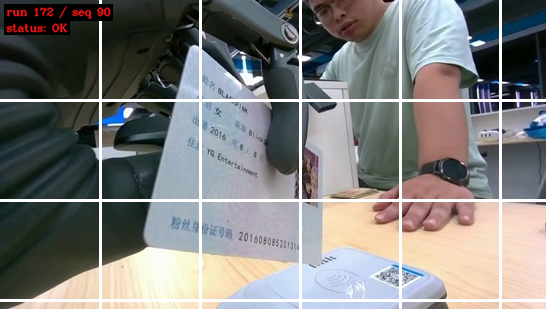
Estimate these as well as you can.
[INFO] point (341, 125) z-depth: 59 cm
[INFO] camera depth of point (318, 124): 56 cm
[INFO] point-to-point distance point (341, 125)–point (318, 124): 6 cm
